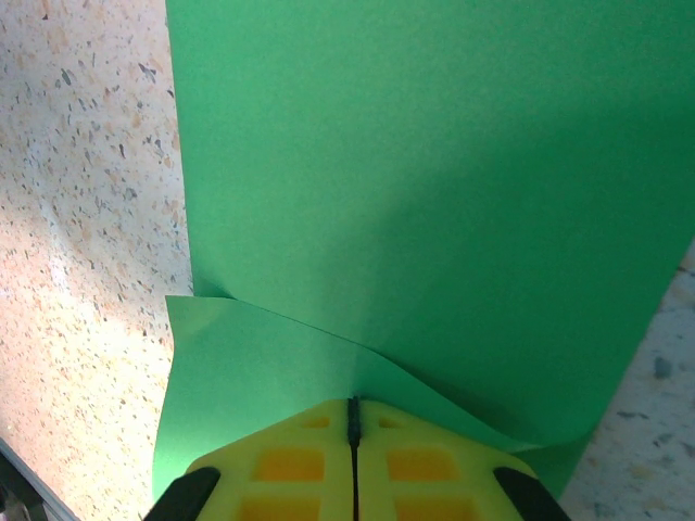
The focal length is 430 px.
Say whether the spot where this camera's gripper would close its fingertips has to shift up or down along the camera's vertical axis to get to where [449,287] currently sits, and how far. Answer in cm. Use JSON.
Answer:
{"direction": "up", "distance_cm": 3.1}

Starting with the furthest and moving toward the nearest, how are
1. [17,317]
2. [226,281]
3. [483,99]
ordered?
[17,317] → [226,281] → [483,99]

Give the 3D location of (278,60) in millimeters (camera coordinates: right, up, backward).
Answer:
(-13, 38, -77)

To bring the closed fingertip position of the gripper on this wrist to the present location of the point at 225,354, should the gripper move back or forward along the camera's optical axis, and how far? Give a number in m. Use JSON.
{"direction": "forward", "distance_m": 0.020}

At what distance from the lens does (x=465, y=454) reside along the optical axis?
67mm

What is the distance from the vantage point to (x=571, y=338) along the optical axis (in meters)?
0.063

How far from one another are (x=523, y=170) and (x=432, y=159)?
0.014 meters

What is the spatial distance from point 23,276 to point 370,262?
19.0 cm

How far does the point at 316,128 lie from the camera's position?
7.7 centimetres

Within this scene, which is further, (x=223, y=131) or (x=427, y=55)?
(x=223, y=131)

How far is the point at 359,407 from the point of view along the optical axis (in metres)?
0.084

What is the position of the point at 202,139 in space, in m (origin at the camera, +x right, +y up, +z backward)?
(-0.033, 0.028, -0.095)

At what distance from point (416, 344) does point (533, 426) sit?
0.93 inches

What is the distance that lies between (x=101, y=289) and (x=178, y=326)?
0.050m

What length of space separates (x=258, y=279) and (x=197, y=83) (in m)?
0.045

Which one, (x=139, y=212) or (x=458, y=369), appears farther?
(x=139, y=212)

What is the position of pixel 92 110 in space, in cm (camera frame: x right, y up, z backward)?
(-7.2, 4.3, -11.8)

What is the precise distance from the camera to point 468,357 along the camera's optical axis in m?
0.074

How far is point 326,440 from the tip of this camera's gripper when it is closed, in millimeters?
22

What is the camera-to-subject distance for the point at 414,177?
70 millimetres

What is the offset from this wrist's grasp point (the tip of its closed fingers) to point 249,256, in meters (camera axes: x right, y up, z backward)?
(-0.024, 0.036, -0.005)

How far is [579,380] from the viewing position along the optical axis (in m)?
0.064

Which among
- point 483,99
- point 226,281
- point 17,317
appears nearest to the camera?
point 483,99

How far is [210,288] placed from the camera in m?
0.110

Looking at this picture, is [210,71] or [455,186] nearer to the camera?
[455,186]

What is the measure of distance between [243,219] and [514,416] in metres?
0.067

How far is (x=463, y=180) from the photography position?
0.215 ft
